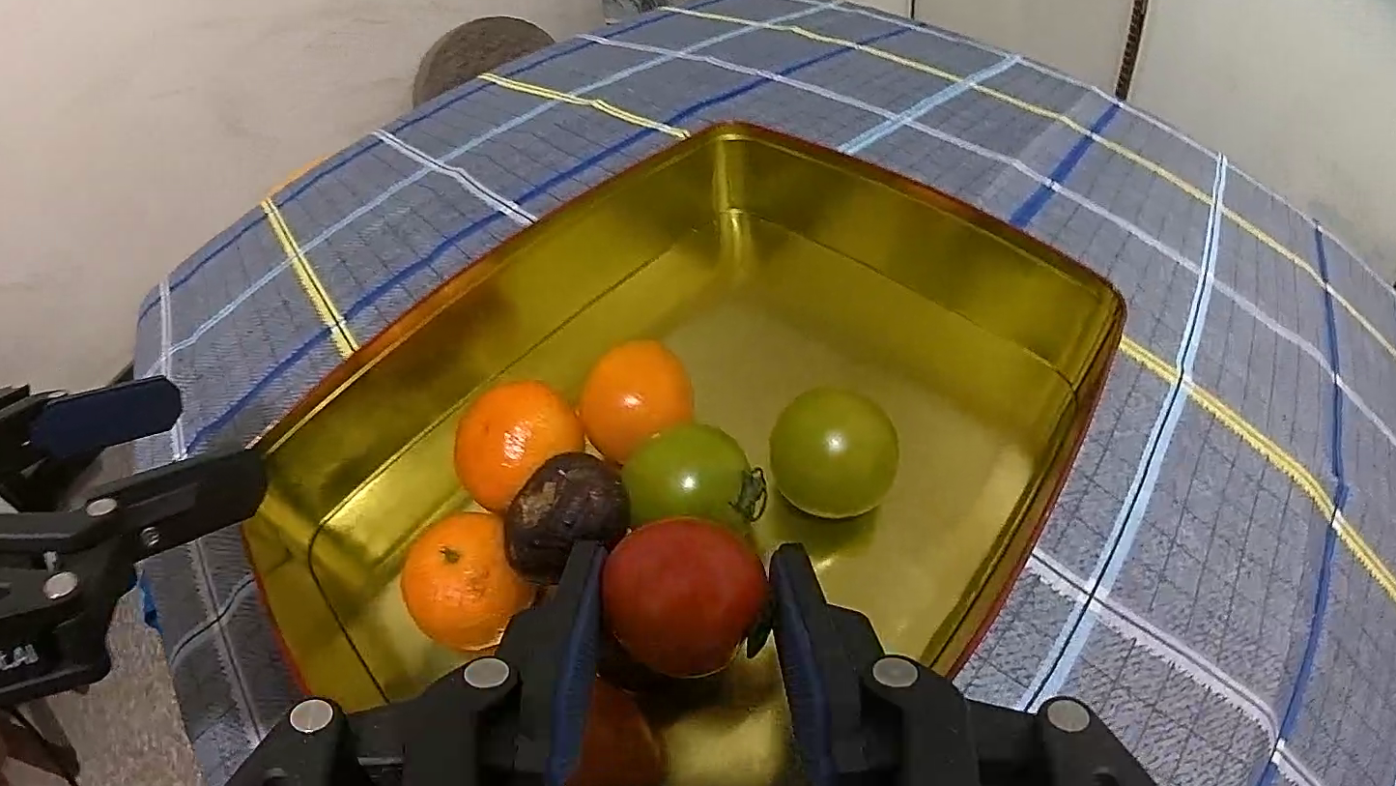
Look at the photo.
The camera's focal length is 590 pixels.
If you rotated this photo by 180 degrees, would the green tomato at (832, 443) be the higher of the two, compared with the red tomato at (681, 582)?
=> no
After turning the picture upside down, would the green tomato at (832, 443) end up nearer the bottom edge than the red tomato at (681, 582)?
=> yes
